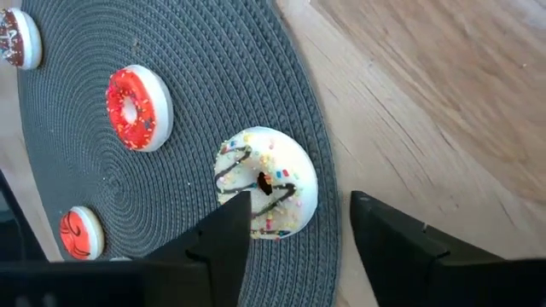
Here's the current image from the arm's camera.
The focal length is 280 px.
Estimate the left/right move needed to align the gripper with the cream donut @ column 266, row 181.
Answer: Left: 0.015 m
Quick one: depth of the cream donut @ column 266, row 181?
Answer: 0.107 m
